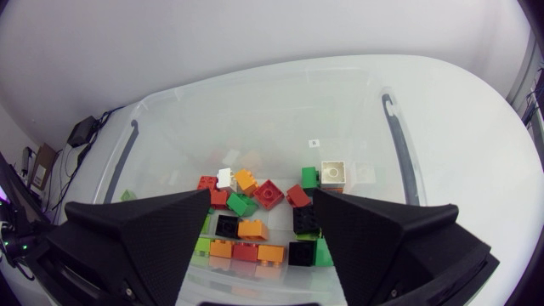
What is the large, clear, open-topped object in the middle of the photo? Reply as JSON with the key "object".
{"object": "plastic bin"}
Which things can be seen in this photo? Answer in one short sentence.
A clear plastic bin of colourful toy bricks, a white table, black gripper fingers and some cables are in view.
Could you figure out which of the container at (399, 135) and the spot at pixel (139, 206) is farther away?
the container at (399, 135)
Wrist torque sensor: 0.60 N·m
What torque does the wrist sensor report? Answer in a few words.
0.60 N·m
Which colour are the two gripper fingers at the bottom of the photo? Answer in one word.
Black
